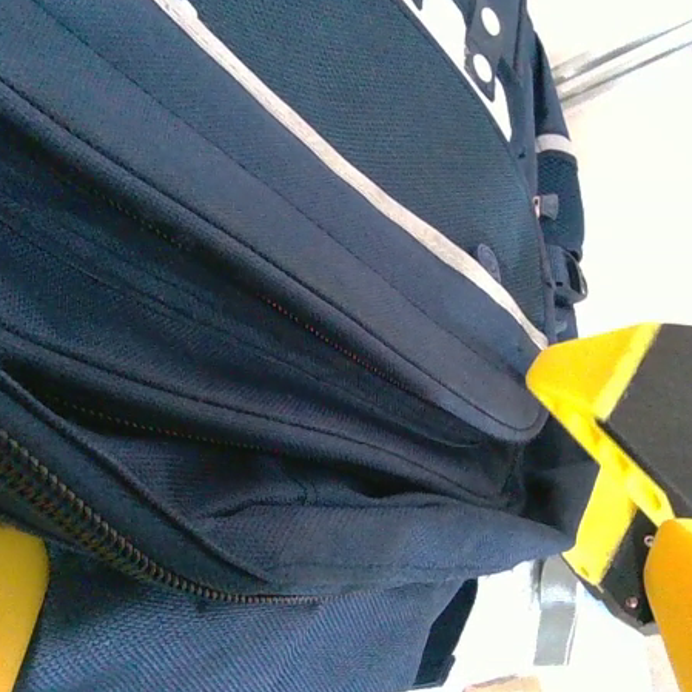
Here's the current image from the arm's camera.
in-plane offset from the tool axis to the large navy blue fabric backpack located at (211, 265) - 25 millimeters to the left / 32 millimeters up
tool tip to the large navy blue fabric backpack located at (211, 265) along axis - 38 millimeters
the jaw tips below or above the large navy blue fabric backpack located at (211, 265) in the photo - below
